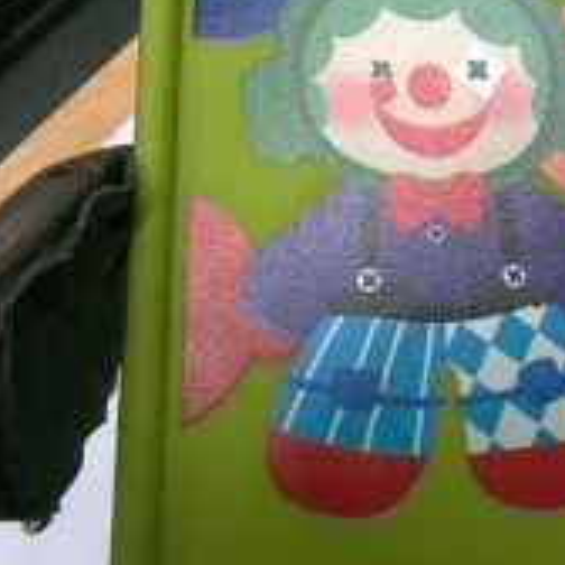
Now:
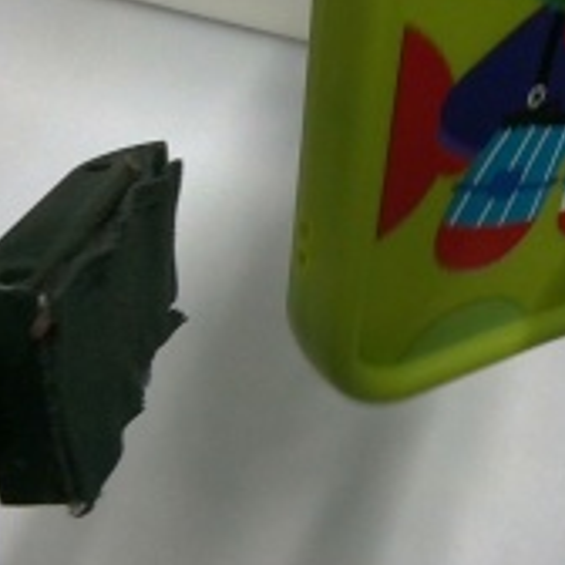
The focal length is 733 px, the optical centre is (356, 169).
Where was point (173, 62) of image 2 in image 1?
hidden
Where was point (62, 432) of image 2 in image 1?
on the gripper
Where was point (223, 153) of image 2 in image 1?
out of view
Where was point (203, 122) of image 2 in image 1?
out of view
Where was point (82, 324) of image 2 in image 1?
on the gripper
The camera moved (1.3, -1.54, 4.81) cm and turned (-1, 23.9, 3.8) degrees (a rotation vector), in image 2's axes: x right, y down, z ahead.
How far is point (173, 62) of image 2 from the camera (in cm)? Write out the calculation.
In image 1: hidden, so can't triangulate
Estimated depth: about 31.9 cm
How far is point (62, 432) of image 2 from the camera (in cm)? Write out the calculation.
In image 1: it moves with the camera, so can't triangulate
Estimated depth: about 7.1 cm
